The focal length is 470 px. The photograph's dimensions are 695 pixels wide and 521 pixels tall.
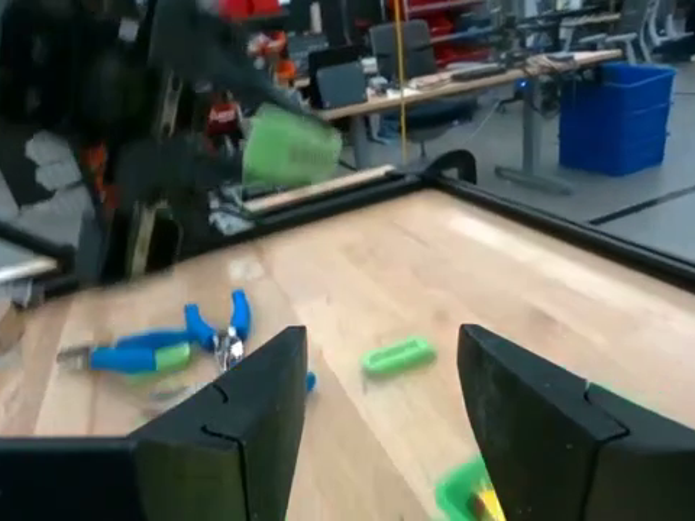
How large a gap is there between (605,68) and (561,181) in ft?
2.34

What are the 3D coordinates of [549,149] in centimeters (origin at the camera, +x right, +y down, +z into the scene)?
(151.8, -83.4, 356.2)

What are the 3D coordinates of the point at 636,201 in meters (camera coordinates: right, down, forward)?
(1.588, -0.323, 2.605)

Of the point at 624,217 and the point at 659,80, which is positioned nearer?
the point at 624,217

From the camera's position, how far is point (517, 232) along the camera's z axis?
554 mm

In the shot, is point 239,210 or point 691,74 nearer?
point 239,210

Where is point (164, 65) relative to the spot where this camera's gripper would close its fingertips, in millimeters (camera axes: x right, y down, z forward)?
(-82, -98, 77)

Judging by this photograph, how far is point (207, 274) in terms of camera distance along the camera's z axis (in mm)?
579

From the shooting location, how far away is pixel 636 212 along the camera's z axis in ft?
8.20

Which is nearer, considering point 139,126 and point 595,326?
point 139,126

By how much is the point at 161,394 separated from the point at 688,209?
2842 mm

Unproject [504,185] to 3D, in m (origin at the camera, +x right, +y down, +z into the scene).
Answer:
(1.028, -0.489, 3.102)

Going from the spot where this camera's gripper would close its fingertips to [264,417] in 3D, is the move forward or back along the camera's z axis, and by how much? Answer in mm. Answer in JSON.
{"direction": "back", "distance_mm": 43}

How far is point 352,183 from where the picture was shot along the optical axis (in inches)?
30.61

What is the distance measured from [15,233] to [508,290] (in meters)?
0.56

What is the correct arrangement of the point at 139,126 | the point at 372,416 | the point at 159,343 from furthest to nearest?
the point at 159,343, the point at 372,416, the point at 139,126

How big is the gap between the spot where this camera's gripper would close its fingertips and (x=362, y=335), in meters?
0.31

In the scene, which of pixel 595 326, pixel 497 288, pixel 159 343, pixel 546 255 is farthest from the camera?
pixel 546 255

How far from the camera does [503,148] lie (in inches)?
143.90

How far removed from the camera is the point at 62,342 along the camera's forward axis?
0.48 m

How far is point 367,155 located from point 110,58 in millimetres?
2549

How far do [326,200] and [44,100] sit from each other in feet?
1.79

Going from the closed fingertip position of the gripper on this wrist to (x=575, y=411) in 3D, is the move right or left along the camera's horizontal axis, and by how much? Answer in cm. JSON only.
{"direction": "right", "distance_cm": 2.4}

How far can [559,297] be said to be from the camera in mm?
423

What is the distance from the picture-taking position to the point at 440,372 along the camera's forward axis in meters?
0.36

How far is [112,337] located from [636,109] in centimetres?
319.6

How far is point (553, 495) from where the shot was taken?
69 millimetres
